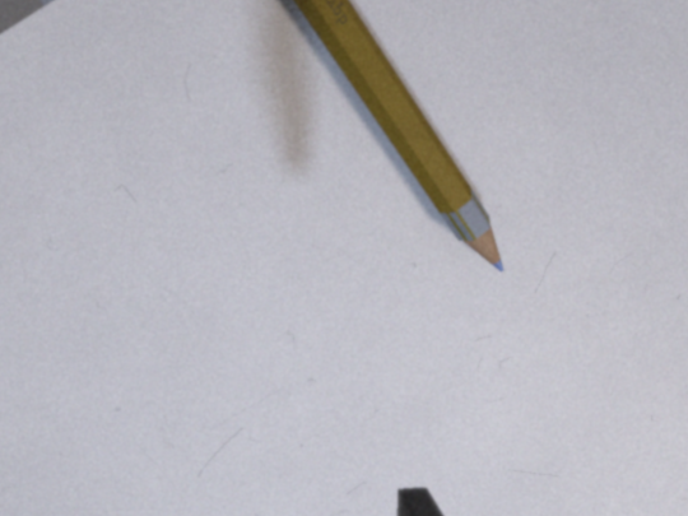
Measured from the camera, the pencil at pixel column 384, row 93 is 0.15 m away.
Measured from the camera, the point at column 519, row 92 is 0.17 m away.
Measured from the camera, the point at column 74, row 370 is 0.16 m away.
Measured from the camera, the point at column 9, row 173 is 0.14 m away.
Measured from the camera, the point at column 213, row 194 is 0.16 m away.
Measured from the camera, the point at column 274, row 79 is 0.15 m away.
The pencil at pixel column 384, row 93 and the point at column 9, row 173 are 0.08 m apart.
